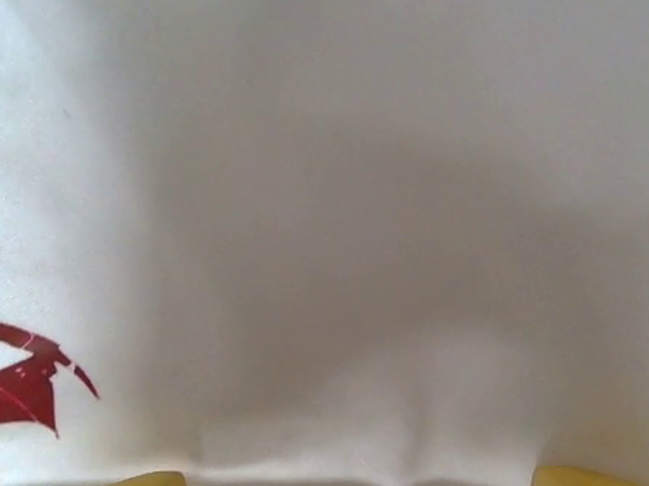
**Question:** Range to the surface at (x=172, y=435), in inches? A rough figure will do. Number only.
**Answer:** 4

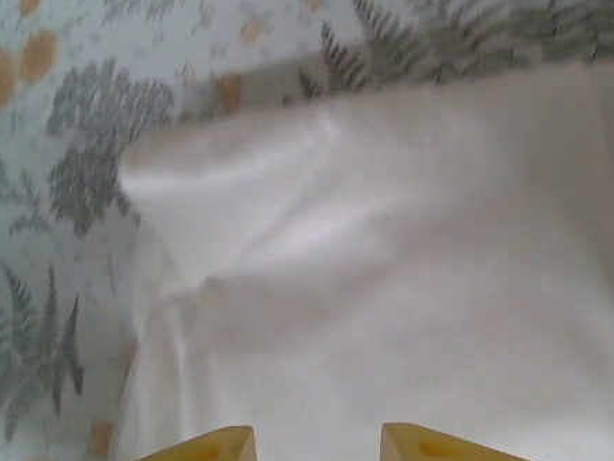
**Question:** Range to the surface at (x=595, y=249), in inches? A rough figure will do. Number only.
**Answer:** 6

